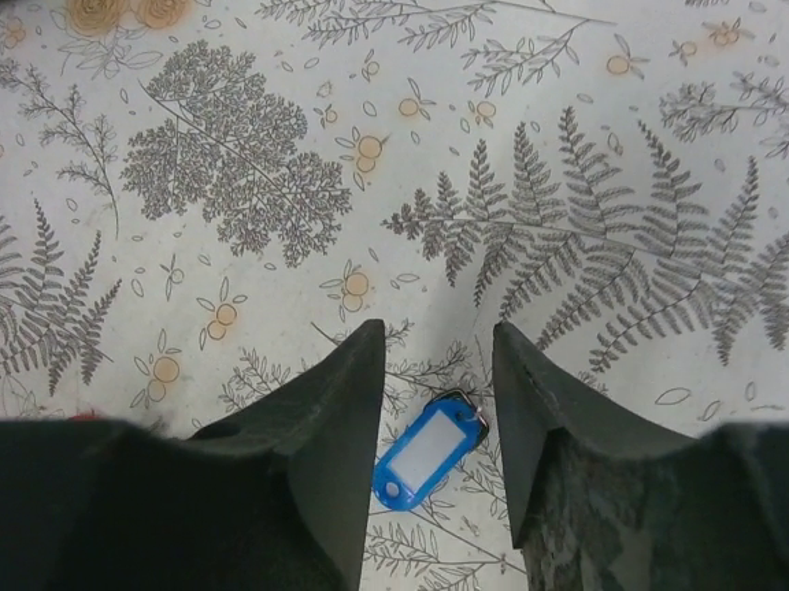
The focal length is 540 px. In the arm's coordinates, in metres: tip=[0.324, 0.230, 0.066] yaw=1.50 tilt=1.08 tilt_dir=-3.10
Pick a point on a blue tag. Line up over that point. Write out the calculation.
Blue tag: at (449, 427)
Where the gripper would land: (472, 347)
Error right in the image ≈ -0.009 m
Error up in the image ≈ -0.030 m
Image right, in the arm's axes = (cos(yaw), sin(yaw)) = (cos(1.50), sin(1.50)) = (0.071, 0.997)
Image up, in the arm's axes = (-sin(yaw), cos(yaw)) = (-0.997, 0.071)
Move = error right * image right + error up * image up = -0.009 * (0.071, 0.997) + (-0.030) * (-0.997, 0.071) = (0.029, -0.011) m
Goal = tip + move = (0.324, 0.230) + (0.029, -0.011) = (0.353, 0.219) m
Length of the move = sqrt(0.029^2 + (-0.011)^2) = 0.031 m
Already lined up (within 0.02 m)? 0.031 >= 0.02, so no
